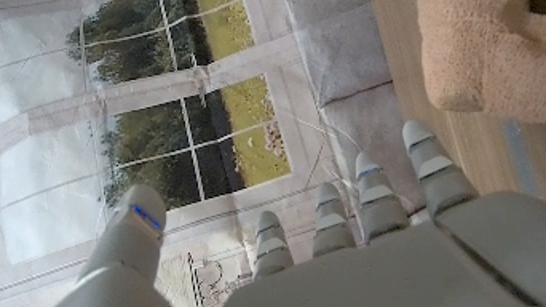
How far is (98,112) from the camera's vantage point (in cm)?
51.7

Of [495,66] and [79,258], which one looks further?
[79,258]

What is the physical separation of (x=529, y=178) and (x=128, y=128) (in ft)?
1.551

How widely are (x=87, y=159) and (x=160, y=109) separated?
11.7 cm

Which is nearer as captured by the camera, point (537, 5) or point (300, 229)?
point (537, 5)

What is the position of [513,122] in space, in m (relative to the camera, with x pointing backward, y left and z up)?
(-0.222, -0.152, 0.018)

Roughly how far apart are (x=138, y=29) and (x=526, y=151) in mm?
538

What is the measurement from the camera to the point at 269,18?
54.3 centimetres

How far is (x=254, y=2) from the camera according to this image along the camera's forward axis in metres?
0.550

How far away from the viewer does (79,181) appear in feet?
1.615

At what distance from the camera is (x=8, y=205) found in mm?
509

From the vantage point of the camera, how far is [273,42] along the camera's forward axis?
53.5 centimetres

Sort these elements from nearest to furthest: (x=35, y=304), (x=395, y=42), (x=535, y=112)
(x=535, y=112), (x=395, y=42), (x=35, y=304)

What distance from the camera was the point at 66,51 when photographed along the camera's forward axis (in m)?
0.550

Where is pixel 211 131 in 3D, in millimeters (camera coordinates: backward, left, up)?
(-514, 88, 28)

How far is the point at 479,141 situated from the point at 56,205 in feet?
1.674

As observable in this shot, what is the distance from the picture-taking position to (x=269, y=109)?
1.683ft

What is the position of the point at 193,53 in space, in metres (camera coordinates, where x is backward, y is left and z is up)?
(-0.550, 0.120, 0.140)

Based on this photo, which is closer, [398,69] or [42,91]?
[398,69]

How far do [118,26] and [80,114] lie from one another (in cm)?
14.7

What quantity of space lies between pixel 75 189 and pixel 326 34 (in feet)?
1.329

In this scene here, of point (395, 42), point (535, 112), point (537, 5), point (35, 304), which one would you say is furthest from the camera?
point (35, 304)

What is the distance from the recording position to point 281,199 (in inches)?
18.92
